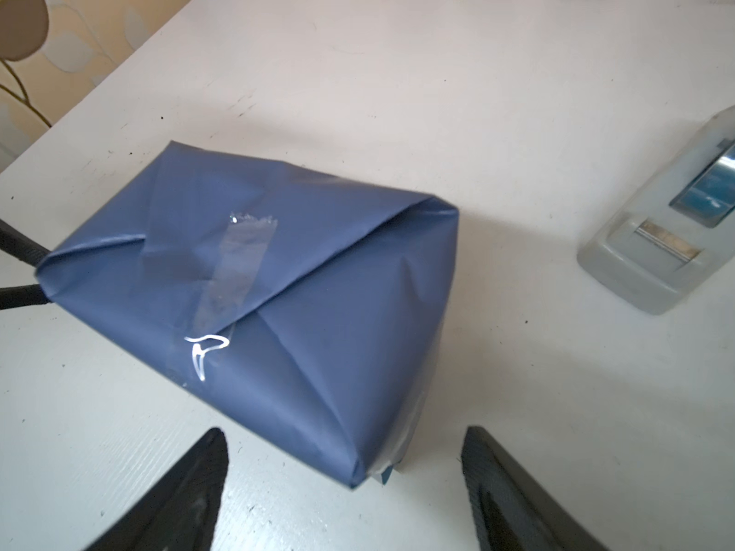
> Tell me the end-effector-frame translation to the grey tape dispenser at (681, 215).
It's 19.0 cm to the right, 3.5 cm up and 10.3 cm forward in the gripper's frame.
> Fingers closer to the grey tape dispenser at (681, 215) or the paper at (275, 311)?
The paper is closer.
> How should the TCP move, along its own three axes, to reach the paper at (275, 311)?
The hand-frame displacement from the fingertips to the paper at (275, 311) is 1.9 cm to the left, 3.8 cm up and 1.2 cm forward.
